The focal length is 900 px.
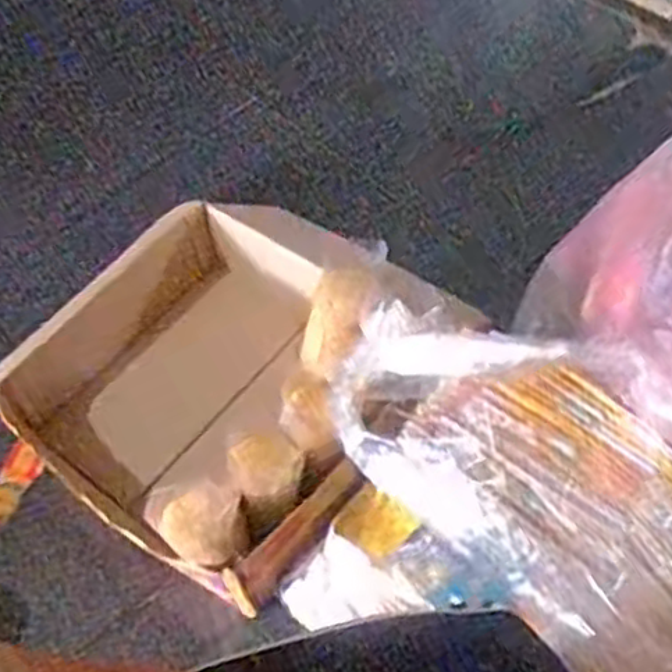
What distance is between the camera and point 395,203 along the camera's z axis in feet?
4.758

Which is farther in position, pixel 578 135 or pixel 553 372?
pixel 578 135

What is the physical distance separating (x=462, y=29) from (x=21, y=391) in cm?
89.6

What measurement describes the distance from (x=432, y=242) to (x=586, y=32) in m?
0.403

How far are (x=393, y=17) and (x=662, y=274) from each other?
2.763ft

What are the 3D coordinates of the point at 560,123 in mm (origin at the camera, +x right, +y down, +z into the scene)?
(344, -328, 1389)

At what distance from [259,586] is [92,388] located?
0.383 meters

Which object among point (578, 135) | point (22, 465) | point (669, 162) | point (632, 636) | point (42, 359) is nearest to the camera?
point (632, 636)

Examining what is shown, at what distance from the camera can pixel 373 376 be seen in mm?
815

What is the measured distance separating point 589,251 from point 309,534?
15.97 inches

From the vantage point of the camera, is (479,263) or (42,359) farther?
(479,263)

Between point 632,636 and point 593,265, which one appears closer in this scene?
point 632,636

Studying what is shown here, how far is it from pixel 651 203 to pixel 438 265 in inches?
24.17

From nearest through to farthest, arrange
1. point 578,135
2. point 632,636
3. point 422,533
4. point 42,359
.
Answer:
point 632,636, point 422,533, point 42,359, point 578,135

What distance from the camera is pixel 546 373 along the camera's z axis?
0.796 meters

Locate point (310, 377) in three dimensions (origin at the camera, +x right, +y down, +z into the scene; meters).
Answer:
(-0.025, 0.041, 0.886)

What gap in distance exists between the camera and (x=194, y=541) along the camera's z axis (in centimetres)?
79.4

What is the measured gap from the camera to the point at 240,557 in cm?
80.7

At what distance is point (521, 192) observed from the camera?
1.435 metres

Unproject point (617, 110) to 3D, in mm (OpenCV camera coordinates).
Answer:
(426, -341, 1369)

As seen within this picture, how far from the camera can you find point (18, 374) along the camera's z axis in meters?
1.069

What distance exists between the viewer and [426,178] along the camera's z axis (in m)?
1.430

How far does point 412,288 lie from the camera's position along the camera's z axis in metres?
0.881
